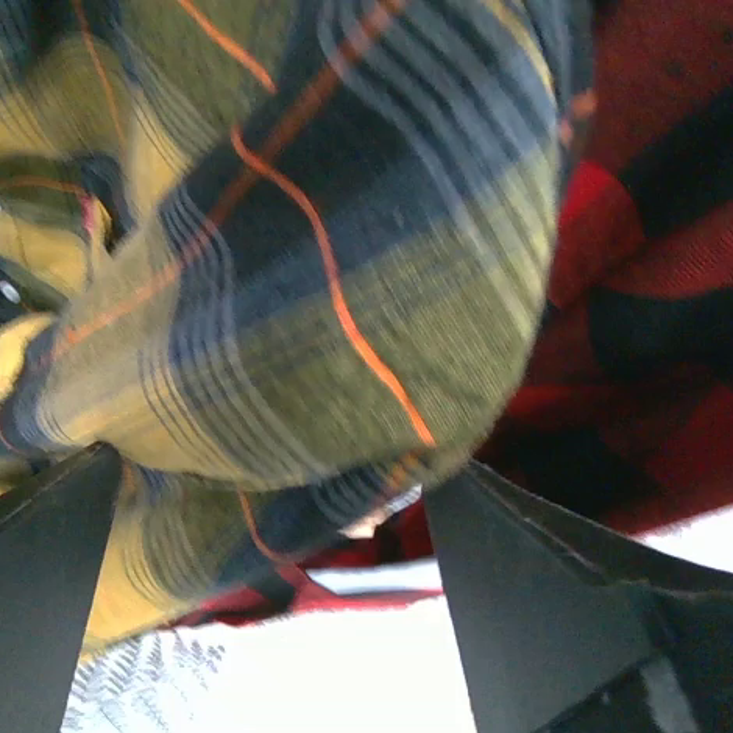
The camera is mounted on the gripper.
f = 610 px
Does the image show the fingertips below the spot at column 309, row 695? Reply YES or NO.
NO
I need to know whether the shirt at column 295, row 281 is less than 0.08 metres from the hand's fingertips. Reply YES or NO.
YES
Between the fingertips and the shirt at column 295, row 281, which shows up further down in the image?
the fingertips
